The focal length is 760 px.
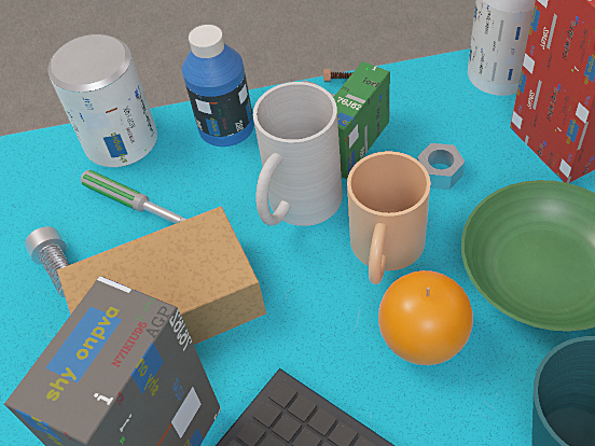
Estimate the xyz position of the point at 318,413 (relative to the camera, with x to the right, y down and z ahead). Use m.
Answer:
(0.016, 0.144, 0.576)

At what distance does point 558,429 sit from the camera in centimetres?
56.4

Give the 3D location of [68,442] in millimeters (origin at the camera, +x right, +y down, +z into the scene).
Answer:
(-132, 126, 448)

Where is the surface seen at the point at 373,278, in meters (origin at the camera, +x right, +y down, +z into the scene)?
(0.061, 0.045, 0.610)

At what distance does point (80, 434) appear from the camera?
0.430m

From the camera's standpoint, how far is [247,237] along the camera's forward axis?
27.53 inches

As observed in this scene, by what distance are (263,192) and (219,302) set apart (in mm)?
95

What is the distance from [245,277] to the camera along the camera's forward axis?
61.1 cm

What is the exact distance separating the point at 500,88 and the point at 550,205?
0.158 metres

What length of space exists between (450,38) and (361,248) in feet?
5.638

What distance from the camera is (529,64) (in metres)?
0.673

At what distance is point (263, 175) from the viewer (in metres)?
0.617

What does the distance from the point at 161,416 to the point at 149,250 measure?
0.170 meters

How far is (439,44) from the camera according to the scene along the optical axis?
2217mm

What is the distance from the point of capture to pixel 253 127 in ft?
2.558

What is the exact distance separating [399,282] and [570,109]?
0.220 meters

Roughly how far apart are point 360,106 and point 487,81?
164 mm

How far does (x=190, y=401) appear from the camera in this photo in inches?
21.28
